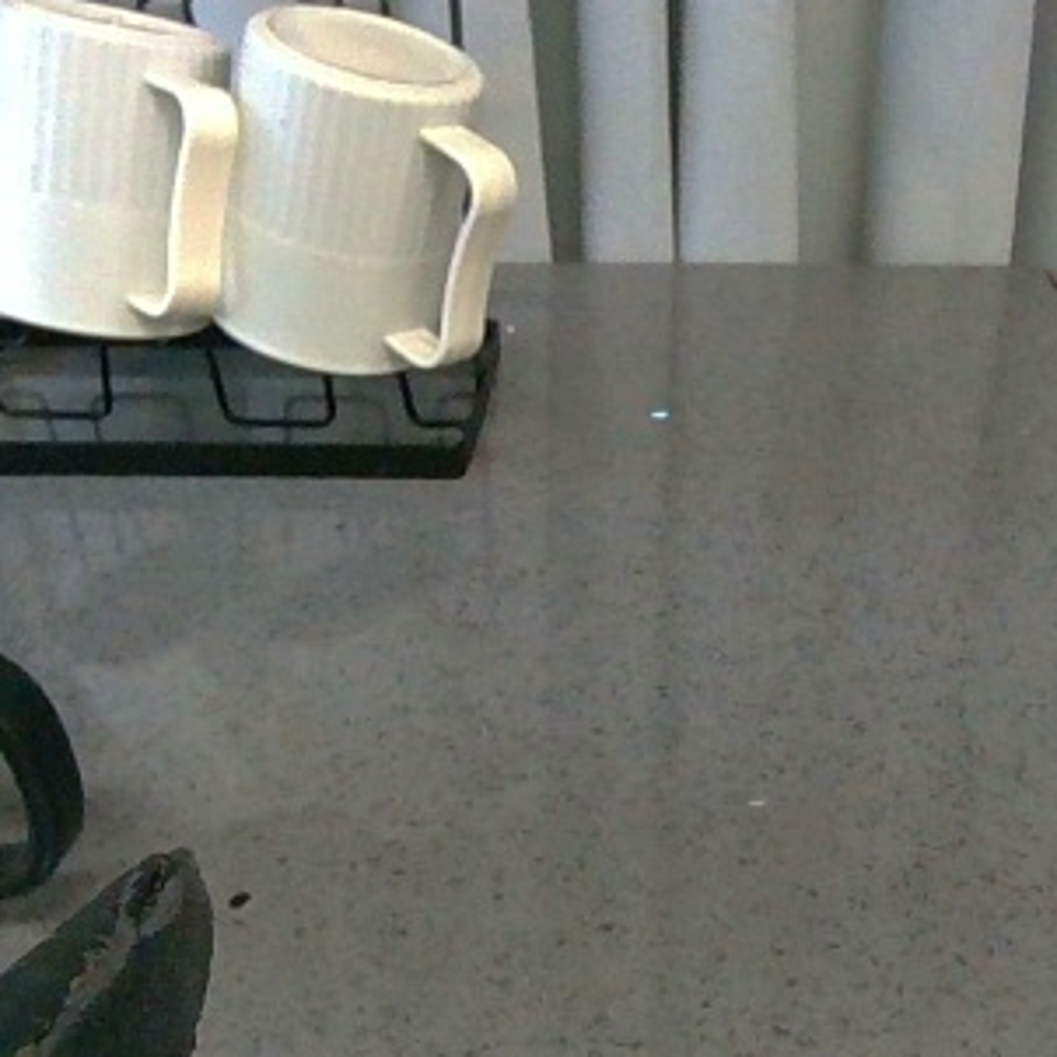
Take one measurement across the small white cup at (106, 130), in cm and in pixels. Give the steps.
Physical size ≈ 10.1 cm
Edge pixels: (89, 333), (116, 13)
Apparent size = √((116 − 89)² + (333 − 13)²) = 321 px
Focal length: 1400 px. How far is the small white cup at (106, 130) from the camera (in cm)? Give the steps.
Depth = focal length × physical size / apparent size = 1400 × 10.1 / 321 = 44.0 cm
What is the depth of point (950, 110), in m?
0.707
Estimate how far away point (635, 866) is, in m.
0.333
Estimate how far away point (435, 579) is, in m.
0.446
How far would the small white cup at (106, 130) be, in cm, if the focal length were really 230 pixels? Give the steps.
Depth = focal length × physical size / apparent size = 230 × 10.1 / 321 = 7.2 cm
